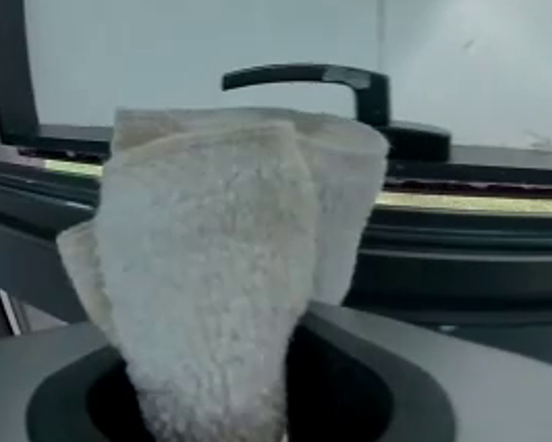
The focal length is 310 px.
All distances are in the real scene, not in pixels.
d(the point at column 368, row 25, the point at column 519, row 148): 0.16 m
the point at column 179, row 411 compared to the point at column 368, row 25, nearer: the point at column 179, row 411
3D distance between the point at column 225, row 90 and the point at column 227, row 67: 0.02 m
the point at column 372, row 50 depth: 0.20 m
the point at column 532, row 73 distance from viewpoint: 0.19 m
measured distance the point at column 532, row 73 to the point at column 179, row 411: 0.29 m
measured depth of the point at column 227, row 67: 0.23 m
